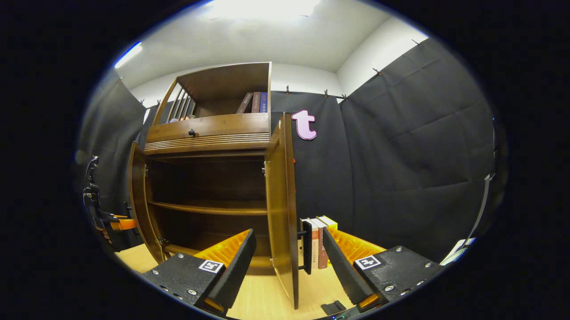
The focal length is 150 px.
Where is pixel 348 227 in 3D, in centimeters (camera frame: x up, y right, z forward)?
(-63.3, 54.0, 102.6)

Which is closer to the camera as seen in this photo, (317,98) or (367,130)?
(367,130)

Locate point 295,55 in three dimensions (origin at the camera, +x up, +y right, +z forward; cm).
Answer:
(220.8, 15.6, 186.2)

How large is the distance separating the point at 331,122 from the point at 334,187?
2.238 ft

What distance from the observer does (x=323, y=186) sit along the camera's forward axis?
109.3 centimetres

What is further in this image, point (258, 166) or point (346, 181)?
point (346, 181)

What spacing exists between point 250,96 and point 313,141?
646 millimetres

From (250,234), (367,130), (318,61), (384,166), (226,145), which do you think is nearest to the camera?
(250,234)

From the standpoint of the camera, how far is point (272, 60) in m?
1.961

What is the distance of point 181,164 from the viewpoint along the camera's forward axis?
0.711m

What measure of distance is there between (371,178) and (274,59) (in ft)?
8.678

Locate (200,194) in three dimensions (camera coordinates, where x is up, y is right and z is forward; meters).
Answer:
(-0.222, -0.538, 0.751)

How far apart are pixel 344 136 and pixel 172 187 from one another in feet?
4.630

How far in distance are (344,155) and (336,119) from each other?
40.6cm

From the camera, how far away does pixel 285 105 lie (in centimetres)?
119.7

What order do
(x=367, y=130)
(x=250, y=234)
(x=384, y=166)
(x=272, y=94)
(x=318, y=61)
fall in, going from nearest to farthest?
(x=250, y=234) < (x=384, y=166) < (x=367, y=130) < (x=272, y=94) < (x=318, y=61)

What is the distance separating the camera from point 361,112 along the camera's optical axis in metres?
1.068

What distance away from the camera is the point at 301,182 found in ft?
3.546

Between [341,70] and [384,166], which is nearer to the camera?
[384,166]

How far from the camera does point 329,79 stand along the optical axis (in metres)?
2.145

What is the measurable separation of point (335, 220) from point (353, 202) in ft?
0.793

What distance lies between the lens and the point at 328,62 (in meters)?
1.960

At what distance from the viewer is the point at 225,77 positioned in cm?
71.5
